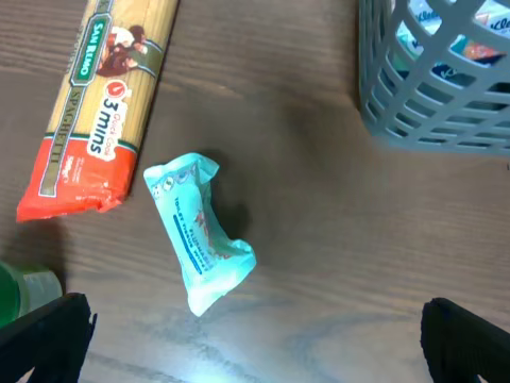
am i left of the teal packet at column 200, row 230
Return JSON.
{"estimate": false}
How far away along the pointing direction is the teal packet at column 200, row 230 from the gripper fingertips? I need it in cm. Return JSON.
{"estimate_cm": 14.1}
